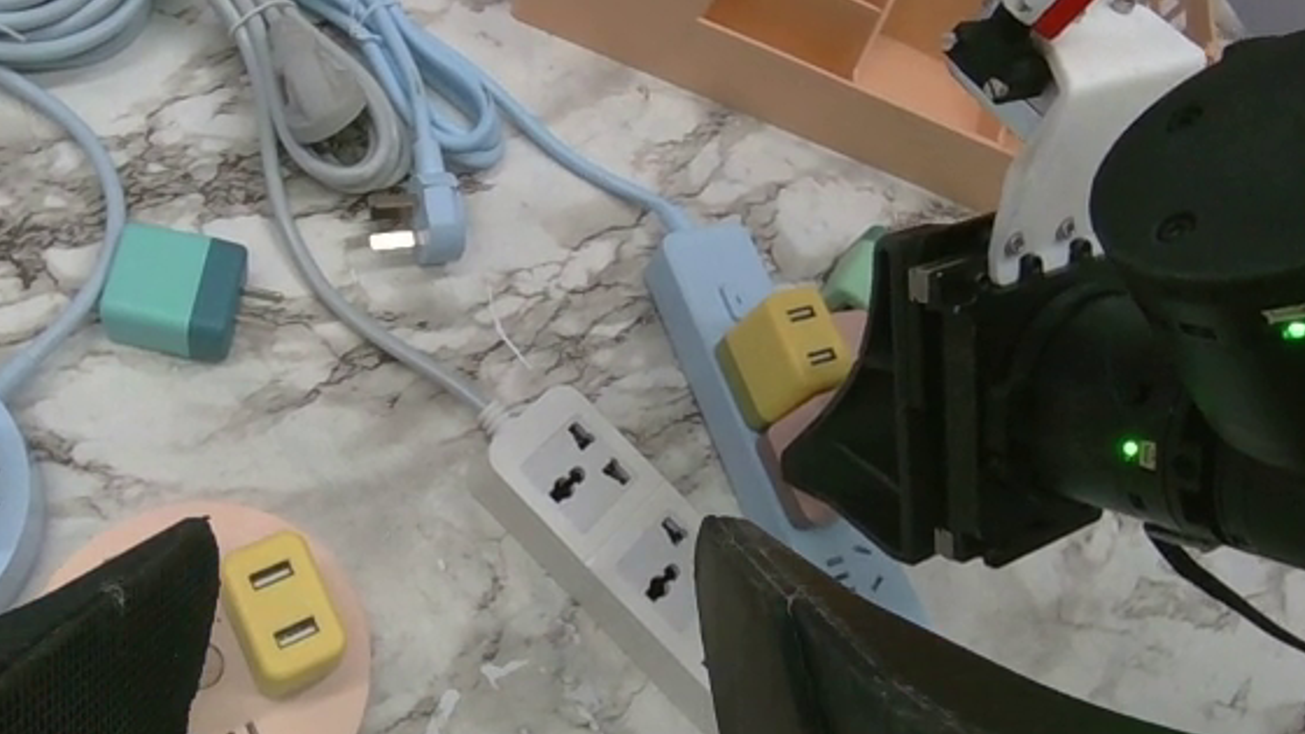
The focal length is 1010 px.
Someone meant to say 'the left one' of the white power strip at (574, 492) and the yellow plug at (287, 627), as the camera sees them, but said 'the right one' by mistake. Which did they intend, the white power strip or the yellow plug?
the yellow plug
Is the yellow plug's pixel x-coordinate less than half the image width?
yes
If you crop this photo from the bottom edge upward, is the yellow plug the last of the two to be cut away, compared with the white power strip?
no
